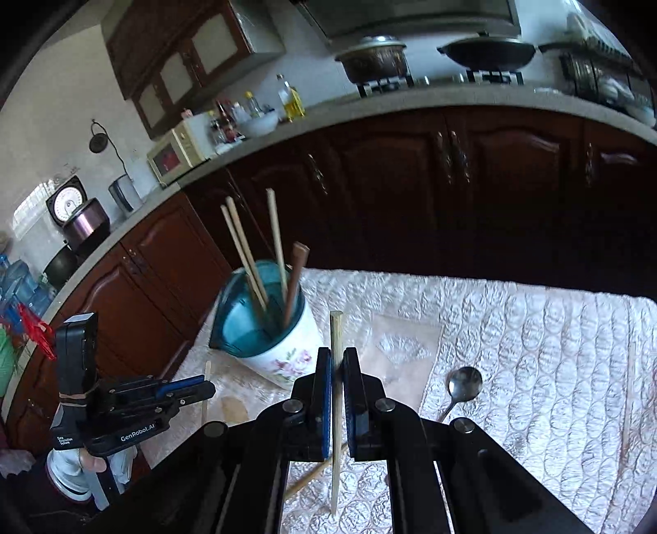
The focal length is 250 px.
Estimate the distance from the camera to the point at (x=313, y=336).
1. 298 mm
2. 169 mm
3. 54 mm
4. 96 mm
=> 1
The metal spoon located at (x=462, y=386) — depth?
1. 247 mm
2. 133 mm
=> 1
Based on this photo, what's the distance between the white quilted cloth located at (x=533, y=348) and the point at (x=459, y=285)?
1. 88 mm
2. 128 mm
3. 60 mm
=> 2
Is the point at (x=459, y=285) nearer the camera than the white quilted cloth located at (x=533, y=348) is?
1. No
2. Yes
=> 1
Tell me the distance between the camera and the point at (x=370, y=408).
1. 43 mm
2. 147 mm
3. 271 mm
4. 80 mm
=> 4
